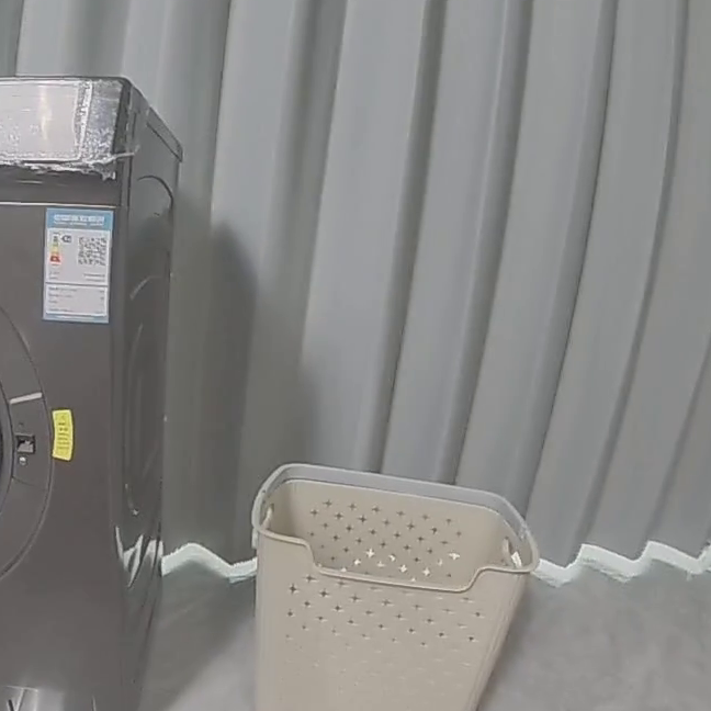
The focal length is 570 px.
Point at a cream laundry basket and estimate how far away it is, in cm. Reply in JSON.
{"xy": [394, 583], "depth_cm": 69.9}
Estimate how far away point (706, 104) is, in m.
1.02
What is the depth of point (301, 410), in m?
1.19
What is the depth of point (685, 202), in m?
1.09
